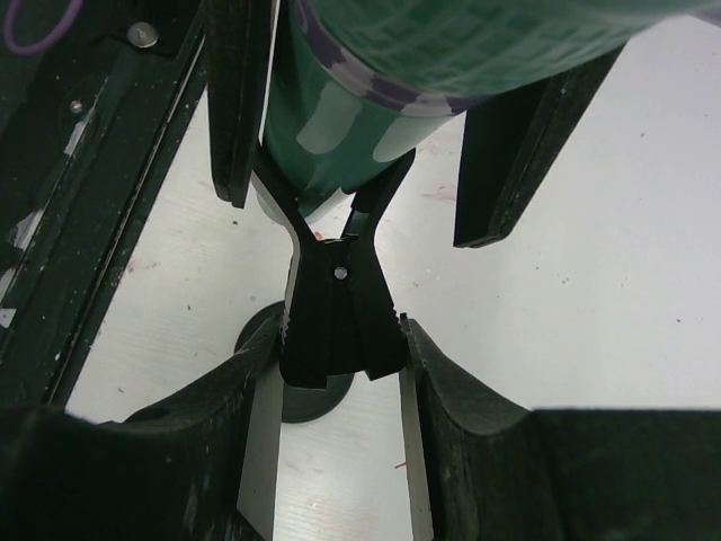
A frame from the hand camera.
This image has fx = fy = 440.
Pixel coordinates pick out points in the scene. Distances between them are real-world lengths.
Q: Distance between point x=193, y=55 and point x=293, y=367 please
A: roughly 455 mm
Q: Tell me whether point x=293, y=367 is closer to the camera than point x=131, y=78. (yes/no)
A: yes
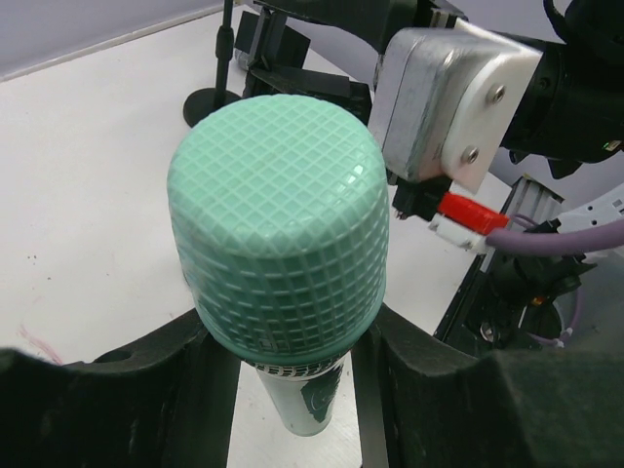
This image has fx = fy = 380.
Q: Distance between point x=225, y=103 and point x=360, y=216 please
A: roughly 626 mm
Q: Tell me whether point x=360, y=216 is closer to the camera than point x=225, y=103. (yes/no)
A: yes
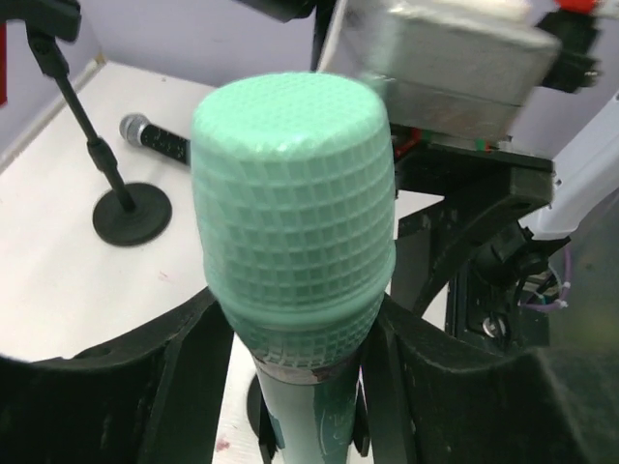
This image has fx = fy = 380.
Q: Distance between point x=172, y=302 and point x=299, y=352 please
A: roughly 453 mm
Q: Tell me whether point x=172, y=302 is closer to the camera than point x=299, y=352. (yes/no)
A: no
